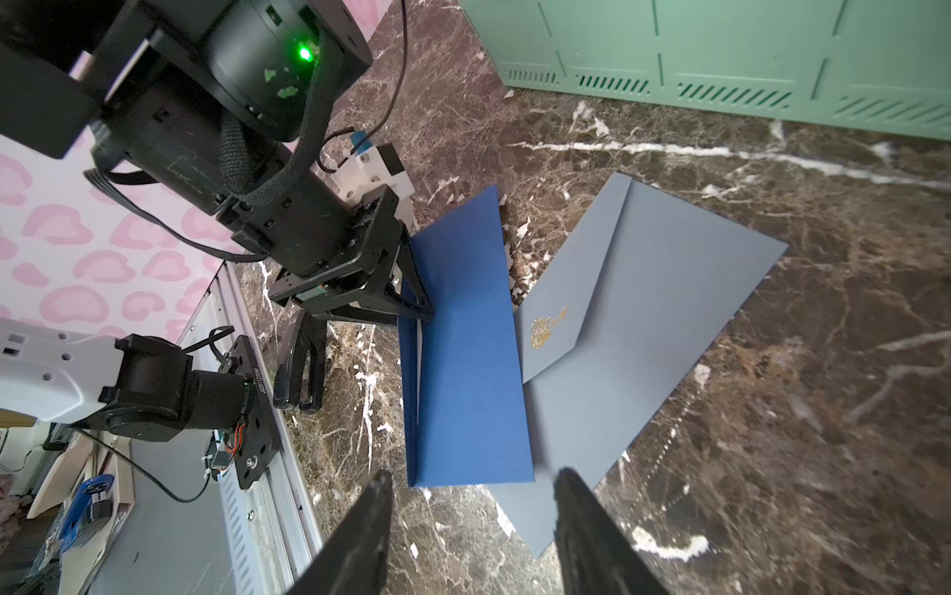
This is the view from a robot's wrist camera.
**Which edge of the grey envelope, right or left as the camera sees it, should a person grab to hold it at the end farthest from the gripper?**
right

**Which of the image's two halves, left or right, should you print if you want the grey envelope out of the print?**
left

